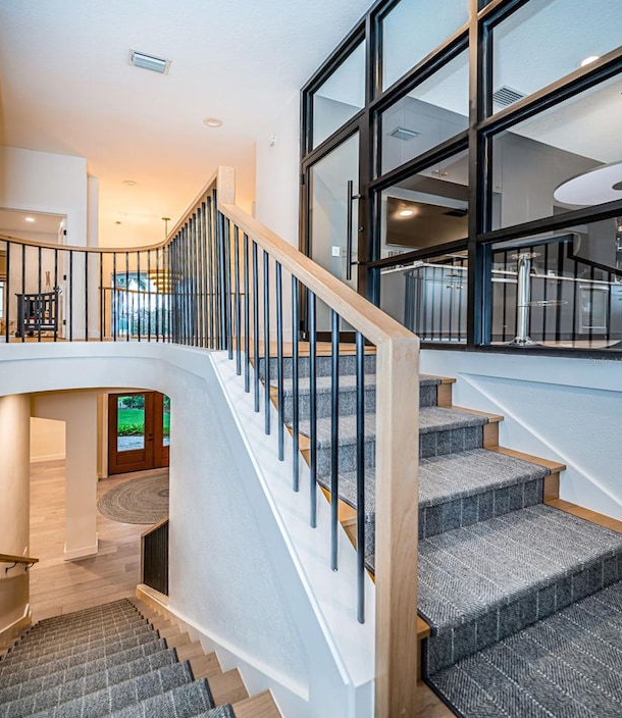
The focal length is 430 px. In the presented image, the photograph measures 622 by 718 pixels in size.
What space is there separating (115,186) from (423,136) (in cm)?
561

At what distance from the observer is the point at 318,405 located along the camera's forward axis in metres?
2.18

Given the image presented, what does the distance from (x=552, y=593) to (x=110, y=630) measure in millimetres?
3432

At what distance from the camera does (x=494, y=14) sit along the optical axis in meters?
2.36

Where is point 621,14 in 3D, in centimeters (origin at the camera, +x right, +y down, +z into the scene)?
(139, -154, 194)

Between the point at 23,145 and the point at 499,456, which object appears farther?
the point at 23,145

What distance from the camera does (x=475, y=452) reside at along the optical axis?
223 centimetres

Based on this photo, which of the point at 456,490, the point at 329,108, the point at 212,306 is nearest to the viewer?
the point at 456,490

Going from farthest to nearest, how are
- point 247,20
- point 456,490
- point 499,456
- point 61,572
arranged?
point 61,572
point 247,20
point 499,456
point 456,490

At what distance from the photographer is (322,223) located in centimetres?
407

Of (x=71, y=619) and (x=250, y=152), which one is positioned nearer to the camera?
(x=71, y=619)

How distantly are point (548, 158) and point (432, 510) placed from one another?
6.68ft

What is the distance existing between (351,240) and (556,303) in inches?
61.8

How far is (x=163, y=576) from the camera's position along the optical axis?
15.1ft

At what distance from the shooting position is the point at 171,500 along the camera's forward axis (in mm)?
3350

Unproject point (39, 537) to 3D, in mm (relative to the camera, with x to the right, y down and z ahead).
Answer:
(-4207, 2771, 6583)

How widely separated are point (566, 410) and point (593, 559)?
2.33 ft

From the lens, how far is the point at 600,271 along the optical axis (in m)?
2.14

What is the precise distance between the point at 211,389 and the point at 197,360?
351 mm

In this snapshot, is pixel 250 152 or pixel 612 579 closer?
pixel 612 579

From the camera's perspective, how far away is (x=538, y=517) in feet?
6.16

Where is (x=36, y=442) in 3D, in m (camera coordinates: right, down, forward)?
(-6.17, 1.87, 9.55)

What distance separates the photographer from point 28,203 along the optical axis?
548 cm
